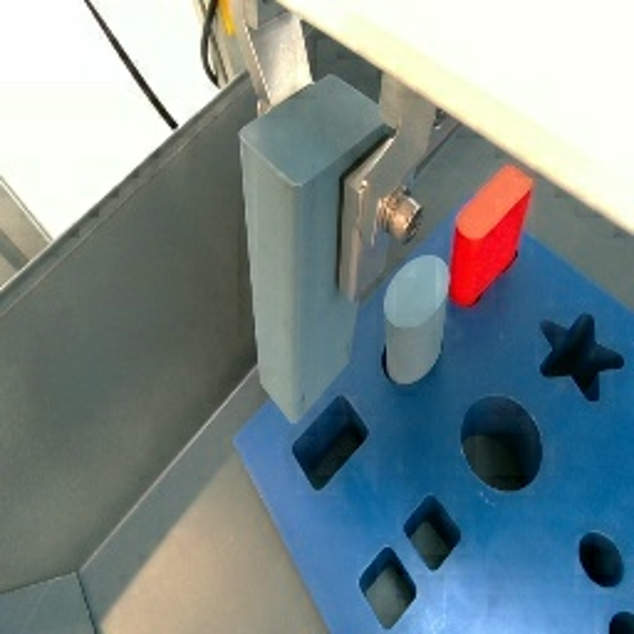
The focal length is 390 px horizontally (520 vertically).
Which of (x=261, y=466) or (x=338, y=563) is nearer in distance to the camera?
(x=338, y=563)

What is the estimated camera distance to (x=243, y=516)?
280 mm

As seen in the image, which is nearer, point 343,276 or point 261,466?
point 343,276

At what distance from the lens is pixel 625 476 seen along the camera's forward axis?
0.657 feet

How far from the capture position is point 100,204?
0.233 metres

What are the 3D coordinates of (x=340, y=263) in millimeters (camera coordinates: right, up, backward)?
(10, 13, -127)

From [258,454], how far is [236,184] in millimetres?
143

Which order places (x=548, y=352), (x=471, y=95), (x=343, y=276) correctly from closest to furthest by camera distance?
(x=471, y=95), (x=343, y=276), (x=548, y=352)

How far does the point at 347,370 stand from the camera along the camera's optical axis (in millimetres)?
258

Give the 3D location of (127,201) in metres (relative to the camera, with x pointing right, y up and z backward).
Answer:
(-0.114, 0.054, -0.241)

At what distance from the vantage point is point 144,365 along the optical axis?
0.275m

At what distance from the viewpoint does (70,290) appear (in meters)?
0.234

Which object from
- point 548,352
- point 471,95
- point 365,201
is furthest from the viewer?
point 548,352

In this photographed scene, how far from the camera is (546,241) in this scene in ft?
1.078

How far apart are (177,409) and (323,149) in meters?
0.239

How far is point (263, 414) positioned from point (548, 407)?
173 millimetres

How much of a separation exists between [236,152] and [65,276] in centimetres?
12.5

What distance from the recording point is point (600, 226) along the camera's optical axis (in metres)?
0.324

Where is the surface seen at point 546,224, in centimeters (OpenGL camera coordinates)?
(20.7, 6.1, -33.6)

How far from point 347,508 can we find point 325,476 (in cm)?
5.7

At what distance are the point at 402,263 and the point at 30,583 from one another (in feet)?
1.099

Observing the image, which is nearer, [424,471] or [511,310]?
[424,471]

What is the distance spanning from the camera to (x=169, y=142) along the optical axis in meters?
0.247
